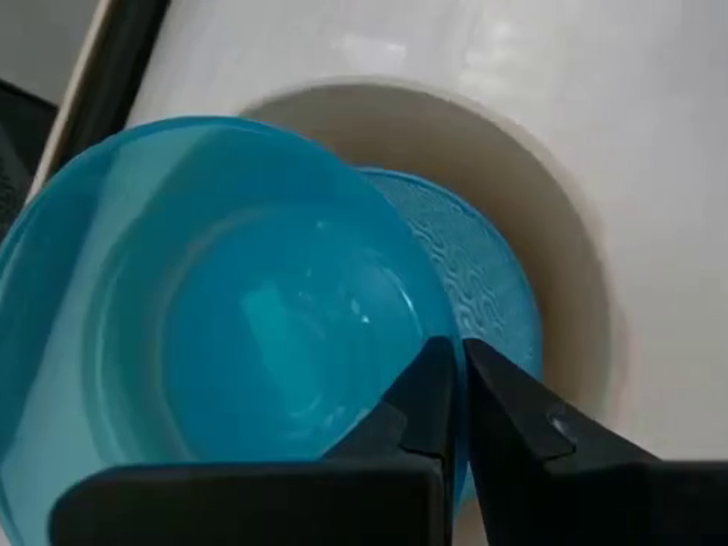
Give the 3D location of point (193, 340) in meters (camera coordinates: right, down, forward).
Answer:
(-0.048, 0.019, 0.144)

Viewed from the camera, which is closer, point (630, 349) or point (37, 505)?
point (37, 505)

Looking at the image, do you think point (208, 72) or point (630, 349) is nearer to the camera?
point (630, 349)

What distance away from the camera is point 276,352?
0.14 metres

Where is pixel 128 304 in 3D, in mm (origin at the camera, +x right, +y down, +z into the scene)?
(-65, 9, 143)

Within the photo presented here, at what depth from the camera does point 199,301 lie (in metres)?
0.14

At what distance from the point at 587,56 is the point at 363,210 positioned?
198 mm

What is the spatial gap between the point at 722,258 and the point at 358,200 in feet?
0.64

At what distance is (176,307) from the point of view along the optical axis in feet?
0.47

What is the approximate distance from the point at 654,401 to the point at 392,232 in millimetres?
173

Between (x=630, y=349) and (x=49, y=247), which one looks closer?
(x=49, y=247)

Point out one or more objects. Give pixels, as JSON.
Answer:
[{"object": "grey-beige bowl", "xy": [567, 228]}, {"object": "patterned blue bowl", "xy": [492, 281]}]

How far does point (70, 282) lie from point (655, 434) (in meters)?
0.24

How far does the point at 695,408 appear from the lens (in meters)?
0.21

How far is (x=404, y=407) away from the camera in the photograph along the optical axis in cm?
7.3

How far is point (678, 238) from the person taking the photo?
225 mm

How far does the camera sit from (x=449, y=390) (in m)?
0.08

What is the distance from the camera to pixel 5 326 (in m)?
0.13
